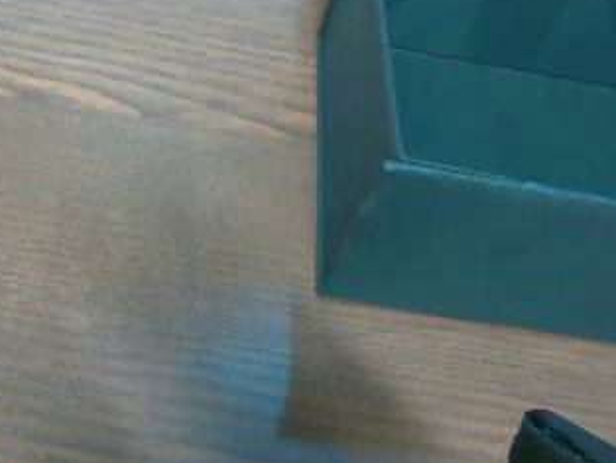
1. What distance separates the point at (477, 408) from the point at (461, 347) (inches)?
1.0
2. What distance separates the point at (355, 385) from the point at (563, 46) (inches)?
9.6
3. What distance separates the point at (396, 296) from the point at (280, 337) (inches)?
1.9
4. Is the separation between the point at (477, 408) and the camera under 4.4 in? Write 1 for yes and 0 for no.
0
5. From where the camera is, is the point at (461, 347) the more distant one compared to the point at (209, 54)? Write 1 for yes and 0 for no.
0
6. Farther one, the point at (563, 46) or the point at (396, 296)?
point at (563, 46)
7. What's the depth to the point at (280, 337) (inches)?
9.6
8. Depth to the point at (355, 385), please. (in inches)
9.5
